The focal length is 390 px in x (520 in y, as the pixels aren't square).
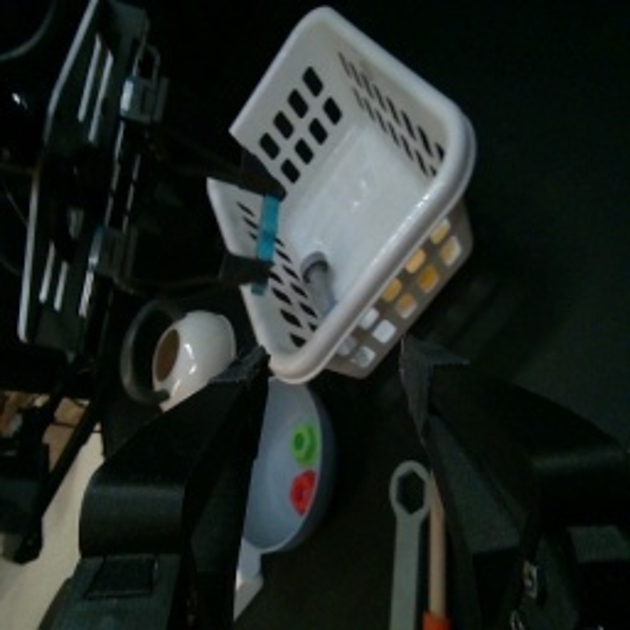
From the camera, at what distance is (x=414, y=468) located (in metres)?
0.32

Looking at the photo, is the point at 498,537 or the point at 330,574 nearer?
the point at 498,537

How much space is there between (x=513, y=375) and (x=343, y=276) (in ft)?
0.62

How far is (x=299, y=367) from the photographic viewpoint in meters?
0.28

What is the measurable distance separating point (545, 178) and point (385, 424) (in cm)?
20.8

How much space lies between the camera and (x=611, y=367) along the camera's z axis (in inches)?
10.07

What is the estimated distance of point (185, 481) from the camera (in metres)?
0.07

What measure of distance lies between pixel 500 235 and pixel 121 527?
1.103 ft

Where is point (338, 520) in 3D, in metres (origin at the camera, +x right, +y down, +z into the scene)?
(0.022, 0.139, 0.350)

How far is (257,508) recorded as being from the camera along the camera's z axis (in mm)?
384

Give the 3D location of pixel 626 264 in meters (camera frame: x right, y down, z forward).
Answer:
(0.217, -0.027, 0.266)

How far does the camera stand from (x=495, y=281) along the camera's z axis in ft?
1.06

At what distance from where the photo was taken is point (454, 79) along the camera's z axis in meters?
0.42

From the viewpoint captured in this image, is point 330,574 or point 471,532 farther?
point 330,574

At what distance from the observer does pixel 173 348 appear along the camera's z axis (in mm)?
515

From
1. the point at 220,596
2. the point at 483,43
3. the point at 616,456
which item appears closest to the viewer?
the point at 616,456

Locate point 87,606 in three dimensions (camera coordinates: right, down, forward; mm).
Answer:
(-39, 37, 65)

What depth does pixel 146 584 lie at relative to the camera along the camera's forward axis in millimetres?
67

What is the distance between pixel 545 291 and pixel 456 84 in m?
0.21

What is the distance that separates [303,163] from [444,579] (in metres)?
0.36

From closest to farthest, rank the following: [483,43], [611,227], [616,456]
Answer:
[616,456], [611,227], [483,43]

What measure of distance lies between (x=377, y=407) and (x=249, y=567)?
0.17 metres
